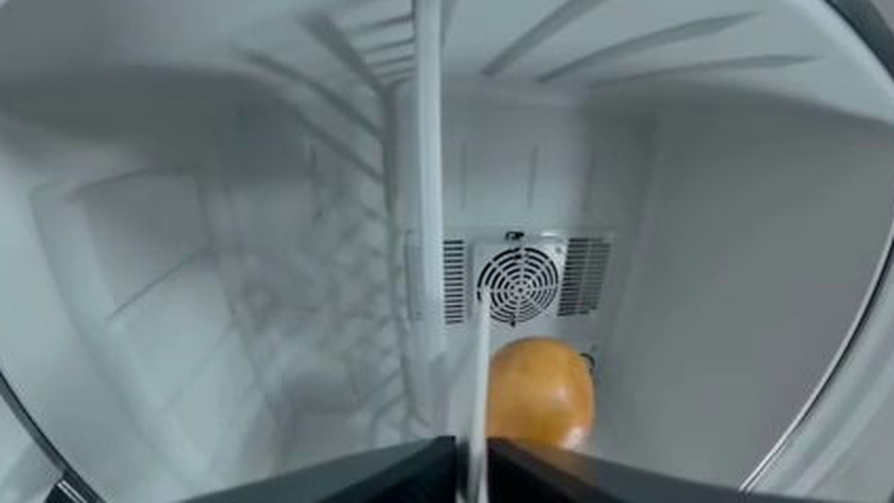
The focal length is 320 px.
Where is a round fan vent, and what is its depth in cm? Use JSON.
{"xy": [522, 274], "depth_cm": 30.4}
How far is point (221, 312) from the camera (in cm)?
21.6
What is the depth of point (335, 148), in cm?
22.8
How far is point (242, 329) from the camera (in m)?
0.244
